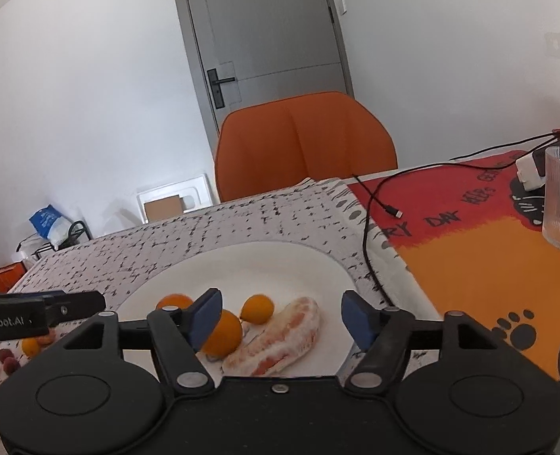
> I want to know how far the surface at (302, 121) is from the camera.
The distance from the camera to the surface at (302, 121) is 30.5 in.
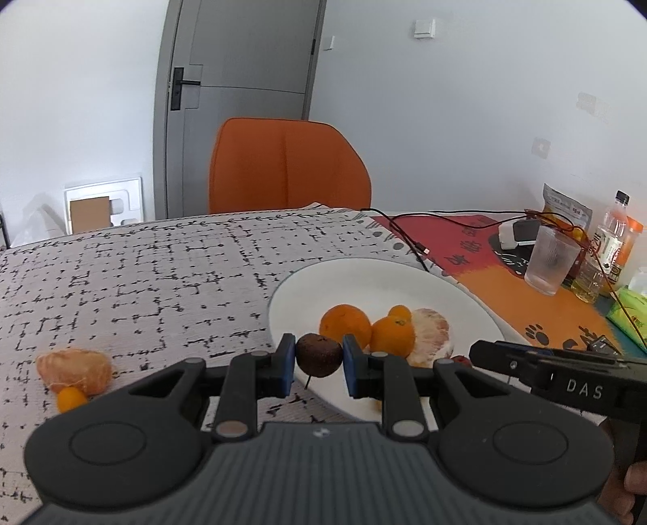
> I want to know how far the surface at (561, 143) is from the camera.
The distance from the camera to the surface at (561, 143) is 21.6 in.
